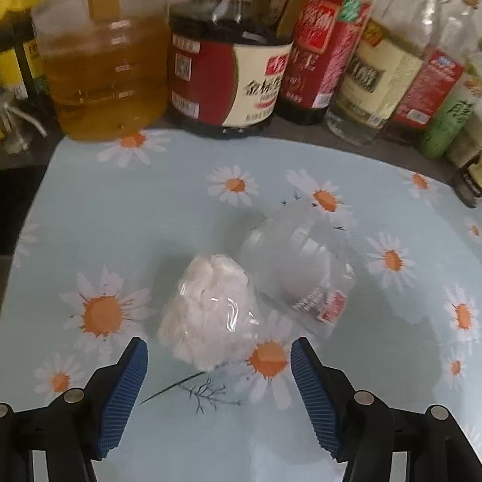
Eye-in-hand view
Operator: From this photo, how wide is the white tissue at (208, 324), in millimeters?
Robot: approx. 46mm
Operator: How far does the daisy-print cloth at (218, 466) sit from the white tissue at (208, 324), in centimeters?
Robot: approx. 9.0cm
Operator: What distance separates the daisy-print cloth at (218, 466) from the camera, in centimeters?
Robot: approx. 13.4cm
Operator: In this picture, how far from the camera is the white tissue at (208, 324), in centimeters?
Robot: approx. 12.7cm
